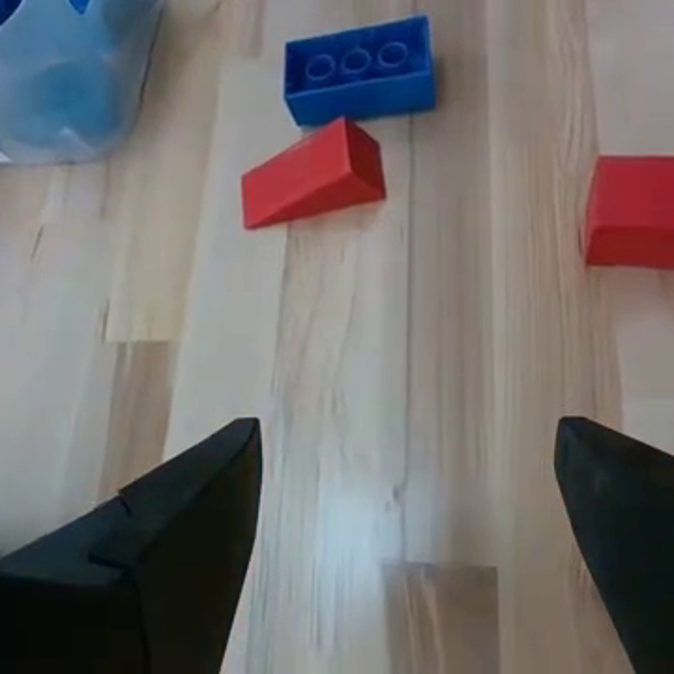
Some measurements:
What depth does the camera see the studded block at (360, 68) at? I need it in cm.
26 centimeters.

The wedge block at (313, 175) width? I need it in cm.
3 centimeters.

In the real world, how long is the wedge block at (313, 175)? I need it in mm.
64 millimeters.

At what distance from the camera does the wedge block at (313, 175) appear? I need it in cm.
25 centimeters.

